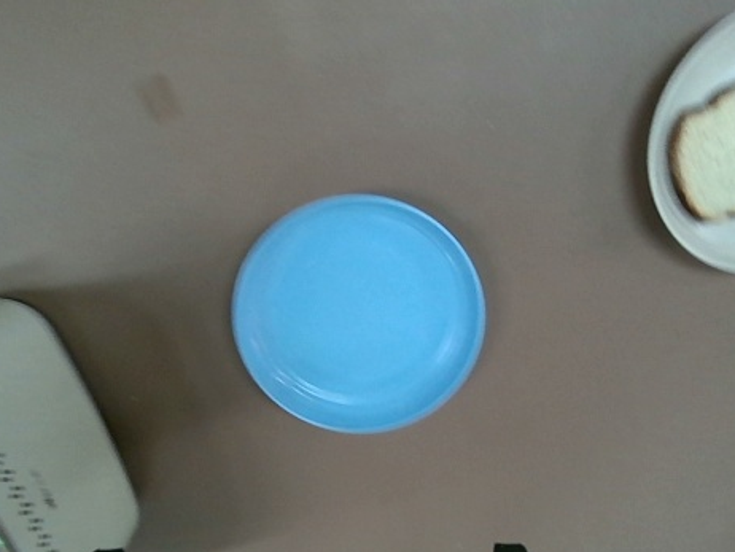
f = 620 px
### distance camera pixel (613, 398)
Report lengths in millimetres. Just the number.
545

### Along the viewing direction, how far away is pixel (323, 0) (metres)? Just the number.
0.457

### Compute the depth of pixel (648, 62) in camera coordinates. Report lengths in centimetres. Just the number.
47.6

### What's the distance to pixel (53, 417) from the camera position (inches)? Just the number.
17.6

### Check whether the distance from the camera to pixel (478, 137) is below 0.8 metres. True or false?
True.

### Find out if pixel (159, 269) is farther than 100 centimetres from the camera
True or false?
False.

